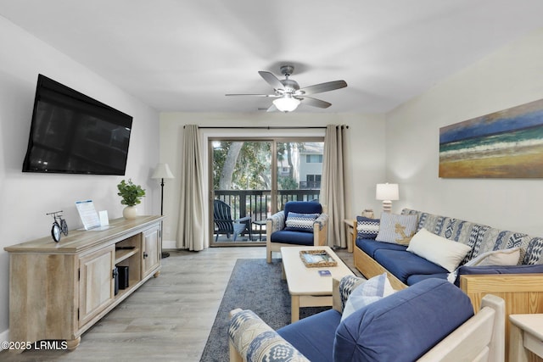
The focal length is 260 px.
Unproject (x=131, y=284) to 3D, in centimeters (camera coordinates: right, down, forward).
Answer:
(-150, 111, 276)

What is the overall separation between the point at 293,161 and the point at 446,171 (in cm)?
244

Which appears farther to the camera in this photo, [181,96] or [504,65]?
[181,96]

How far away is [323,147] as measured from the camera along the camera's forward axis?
4.70 meters

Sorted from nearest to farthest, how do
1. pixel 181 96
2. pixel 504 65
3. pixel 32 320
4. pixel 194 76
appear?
pixel 32 320 → pixel 504 65 → pixel 194 76 → pixel 181 96

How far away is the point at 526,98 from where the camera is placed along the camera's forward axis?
211 centimetres

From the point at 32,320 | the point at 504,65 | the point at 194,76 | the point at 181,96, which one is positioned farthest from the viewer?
the point at 181,96

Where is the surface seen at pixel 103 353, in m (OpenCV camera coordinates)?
(-1.22, 1.25, 1.86)

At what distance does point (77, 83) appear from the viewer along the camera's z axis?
267 centimetres

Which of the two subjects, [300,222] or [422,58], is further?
[300,222]

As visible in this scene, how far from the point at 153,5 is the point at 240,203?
3460 mm

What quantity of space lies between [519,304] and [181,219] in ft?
13.9

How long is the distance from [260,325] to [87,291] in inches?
67.1

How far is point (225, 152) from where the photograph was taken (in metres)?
4.79

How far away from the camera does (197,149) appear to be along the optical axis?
14.7 ft

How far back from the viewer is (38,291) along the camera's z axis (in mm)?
1873

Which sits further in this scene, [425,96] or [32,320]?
[425,96]

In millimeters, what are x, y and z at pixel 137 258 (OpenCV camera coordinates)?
(-1506, 864, 2873)

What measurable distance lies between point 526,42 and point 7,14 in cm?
407

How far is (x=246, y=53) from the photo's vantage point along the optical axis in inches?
96.4

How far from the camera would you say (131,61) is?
2635mm

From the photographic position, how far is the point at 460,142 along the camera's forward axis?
9.14 feet

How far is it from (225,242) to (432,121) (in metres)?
3.80
